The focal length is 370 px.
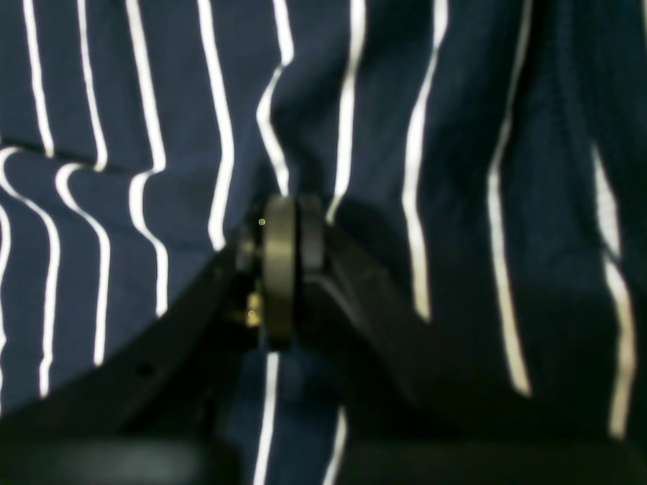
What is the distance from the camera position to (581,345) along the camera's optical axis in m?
0.10

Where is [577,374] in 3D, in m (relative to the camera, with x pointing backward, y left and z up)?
(-0.105, -0.067, -0.036)

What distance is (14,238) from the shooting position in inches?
6.50

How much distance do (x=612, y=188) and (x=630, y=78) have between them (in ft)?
0.09

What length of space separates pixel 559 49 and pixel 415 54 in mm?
34

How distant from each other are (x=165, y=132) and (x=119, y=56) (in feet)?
0.12

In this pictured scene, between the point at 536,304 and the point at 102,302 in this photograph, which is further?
the point at 102,302

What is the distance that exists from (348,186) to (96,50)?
11.7 centimetres

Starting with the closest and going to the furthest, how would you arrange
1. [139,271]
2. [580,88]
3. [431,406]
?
[431,406] → [580,88] → [139,271]

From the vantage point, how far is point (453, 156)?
104 millimetres

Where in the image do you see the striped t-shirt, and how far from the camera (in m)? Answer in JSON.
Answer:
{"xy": [58, 100], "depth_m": 0.148}

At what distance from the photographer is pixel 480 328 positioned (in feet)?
0.35

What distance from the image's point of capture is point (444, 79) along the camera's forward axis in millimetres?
101

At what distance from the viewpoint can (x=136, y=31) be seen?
0.434ft

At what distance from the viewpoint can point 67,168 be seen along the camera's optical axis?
0.15 m

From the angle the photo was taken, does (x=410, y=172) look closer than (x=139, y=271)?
Yes

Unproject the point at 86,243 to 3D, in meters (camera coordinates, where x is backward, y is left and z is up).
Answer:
(-0.156, 0.107, 0.000)

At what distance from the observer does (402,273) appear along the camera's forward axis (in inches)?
4.33
